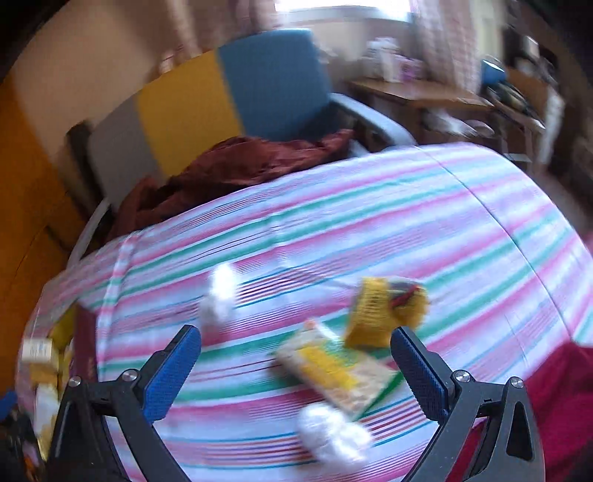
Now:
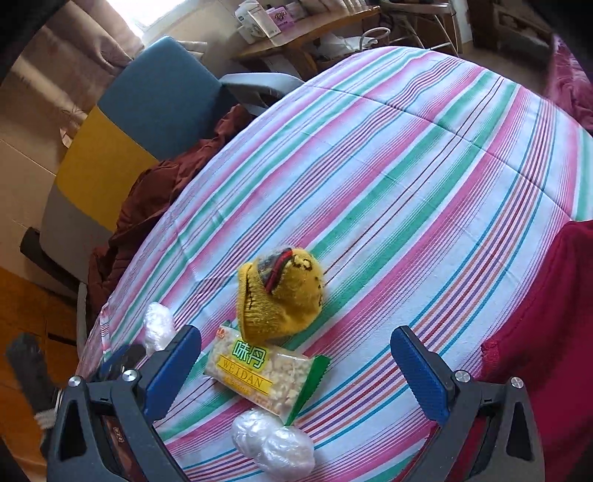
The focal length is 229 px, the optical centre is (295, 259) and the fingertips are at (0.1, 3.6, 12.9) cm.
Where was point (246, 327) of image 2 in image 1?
[355, 328]
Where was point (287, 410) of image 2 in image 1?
[359, 408]
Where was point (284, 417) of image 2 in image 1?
[355, 414]
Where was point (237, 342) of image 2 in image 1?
[330, 338]
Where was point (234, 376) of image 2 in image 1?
[317, 366]
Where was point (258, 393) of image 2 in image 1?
[339, 388]
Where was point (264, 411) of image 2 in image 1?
[336, 405]
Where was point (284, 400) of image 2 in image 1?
[361, 399]
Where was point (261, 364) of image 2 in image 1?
[350, 363]
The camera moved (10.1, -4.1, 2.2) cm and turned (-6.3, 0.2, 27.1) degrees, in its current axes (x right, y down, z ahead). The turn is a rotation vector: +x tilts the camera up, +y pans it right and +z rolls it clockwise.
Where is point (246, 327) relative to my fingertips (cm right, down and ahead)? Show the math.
Match in image 1: (355, 328)
Lens distortion: small
With the camera's turn undone = (355, 328) rotated by (6.3, -0.2, -27.1) degrees = (372, 269)
Parallax in x = 372 - 246 = 126 px
Pixels from centre = 372 - 295 = 77 px
Depth = (focal length * move right - pixels from centre * move ahead) / parallax = (229 * 10.1 - 77 * 2.2) / 126 = (2312.9 - 169.4) / 126 = 2143.5 / 126 = 17.0 cm
Right of the camera: about -3.8 cm
Down from the camera: about 5.3 cm
Offset = (right, down, depth) - fingertips = (-3.8, 5.3, 17.0) - (0.1, 3.6, 12.9) = (-3.9, 1.7, 4.1) cm
Between the fingers? no
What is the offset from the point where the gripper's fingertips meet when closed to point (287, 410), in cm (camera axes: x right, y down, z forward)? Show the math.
Match in image 1: (359, 408)
Lens distortion: too large to triangulate
Depth by eye: about 13.7 cm
Right of the camera: about -0.5 cm
Down from the camera: about 10.7 cm
Offset = (right, down, depth) - fingertips = (-0.5, 10.7, 13.7) - (0.1, 3.6, 12.9) = (-0.6, 7.1, 0.8) cm
Between the fingers? no
